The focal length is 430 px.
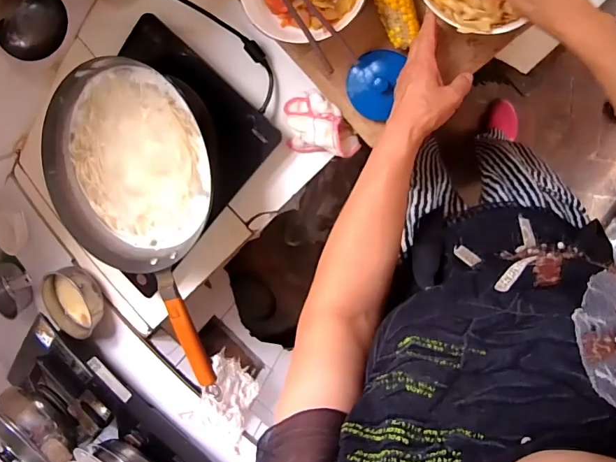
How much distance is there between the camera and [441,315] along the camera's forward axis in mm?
288

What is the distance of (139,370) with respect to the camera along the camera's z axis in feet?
2.973

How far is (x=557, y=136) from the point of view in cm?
116.2

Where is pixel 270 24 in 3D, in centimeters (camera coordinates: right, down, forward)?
(-4.7, -25.6, 49.2)

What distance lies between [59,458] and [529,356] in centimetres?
100.5

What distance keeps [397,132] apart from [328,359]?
22.9cm

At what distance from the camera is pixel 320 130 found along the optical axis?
1.780 ft

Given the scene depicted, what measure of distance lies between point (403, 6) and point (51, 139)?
0.580m

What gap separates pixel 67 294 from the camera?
2.841ft

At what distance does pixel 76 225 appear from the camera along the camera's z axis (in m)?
0.658

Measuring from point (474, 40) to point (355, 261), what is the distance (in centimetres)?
33.2

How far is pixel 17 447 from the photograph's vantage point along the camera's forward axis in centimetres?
73.2

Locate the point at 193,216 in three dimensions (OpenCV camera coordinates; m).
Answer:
(-0.166, -0.019, 0.615)

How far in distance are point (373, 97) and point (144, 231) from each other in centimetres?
40.4

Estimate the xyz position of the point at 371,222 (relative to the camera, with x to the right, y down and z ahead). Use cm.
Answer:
(5.8, -0.8, 39.1)

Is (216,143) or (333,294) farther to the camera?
(216,143)

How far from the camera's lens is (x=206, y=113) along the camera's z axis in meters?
0.584

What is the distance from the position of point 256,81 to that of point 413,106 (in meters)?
0.259

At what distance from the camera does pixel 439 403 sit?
9.21 inches
